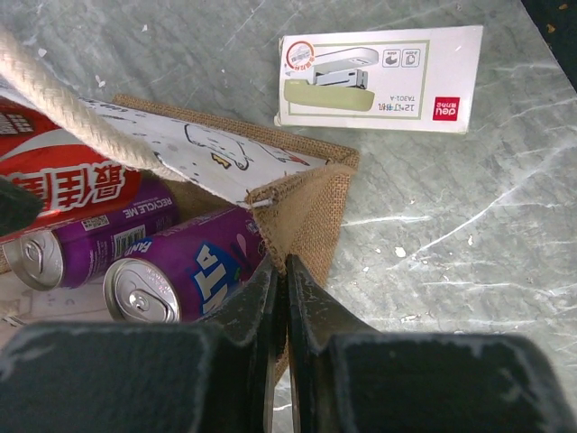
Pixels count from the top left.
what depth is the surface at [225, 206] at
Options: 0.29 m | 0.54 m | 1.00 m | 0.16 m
0.29 m
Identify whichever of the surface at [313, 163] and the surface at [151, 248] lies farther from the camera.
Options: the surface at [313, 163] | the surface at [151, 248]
the surface at [313, 163]
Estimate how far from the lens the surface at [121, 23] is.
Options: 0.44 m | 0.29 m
0.29 m
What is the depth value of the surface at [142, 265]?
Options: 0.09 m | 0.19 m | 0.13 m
0.19 m
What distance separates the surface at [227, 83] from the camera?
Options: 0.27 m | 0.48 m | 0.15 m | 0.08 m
0.27 m
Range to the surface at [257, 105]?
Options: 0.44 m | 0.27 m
0.27 m
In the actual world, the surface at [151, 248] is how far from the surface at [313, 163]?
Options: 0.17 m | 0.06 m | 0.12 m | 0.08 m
0.12 m
